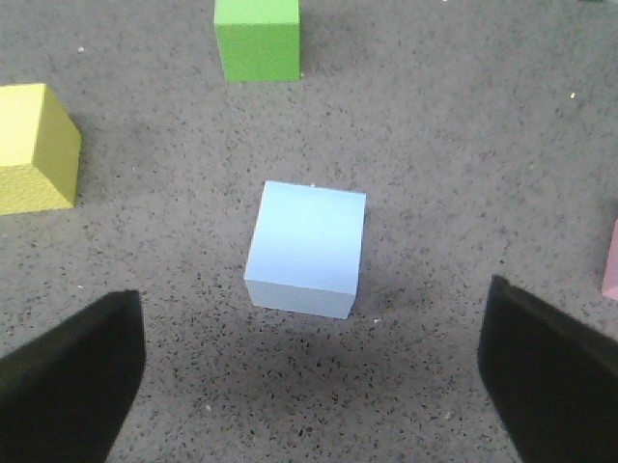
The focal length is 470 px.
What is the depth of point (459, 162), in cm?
35.5
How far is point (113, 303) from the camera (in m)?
0.092
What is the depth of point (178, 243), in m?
0.323
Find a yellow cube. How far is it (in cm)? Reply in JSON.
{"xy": [34, 145], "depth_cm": 28.7}
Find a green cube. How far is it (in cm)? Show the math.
Location: (256, 39)
Edges: (217, 40), (300, 40)
Size in pixels = 300 - 217 = 83 px
True size ≈ 6.1 cm
Distance = focal length · true size / size in pixels = 470 · 6.1 / 83 = 34.5 cm
